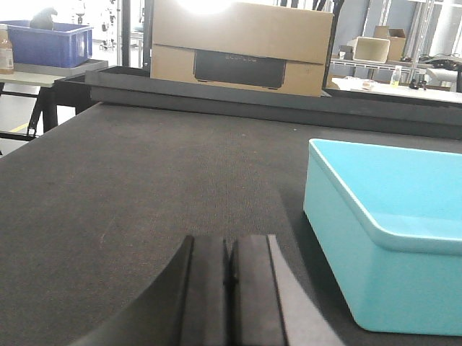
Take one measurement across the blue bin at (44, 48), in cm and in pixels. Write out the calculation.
Physical size ≈ 13.8 cm
Endpoints: (43, 65), (46, 30)
Size in pixels = √((46 - 43)² + (65 - 30)²) = 35 px
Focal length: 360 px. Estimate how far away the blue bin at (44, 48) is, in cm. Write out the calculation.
Depth = focal length · physical size / size in pixels = 360 · 13.8 / 35 = 141.9 cm
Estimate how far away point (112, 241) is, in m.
0.383
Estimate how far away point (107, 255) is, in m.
0.360
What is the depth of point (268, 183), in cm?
56.4
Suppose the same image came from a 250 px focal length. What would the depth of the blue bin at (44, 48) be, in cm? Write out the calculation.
Depth = focal length · physical size / size in pixels = 250 · 13.8 / 35 = 98.6 cm
